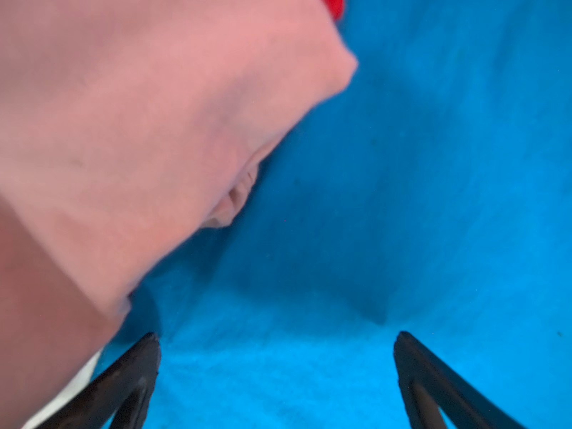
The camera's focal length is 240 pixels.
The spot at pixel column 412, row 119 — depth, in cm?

9.3 cm

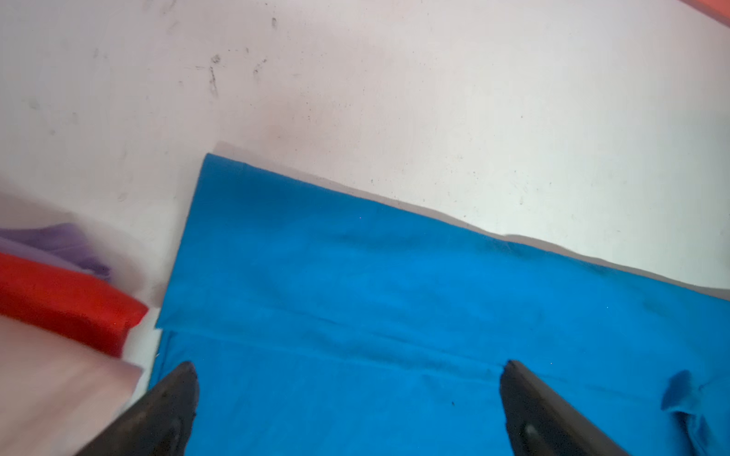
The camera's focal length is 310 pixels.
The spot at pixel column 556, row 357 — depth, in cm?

24.7 cm

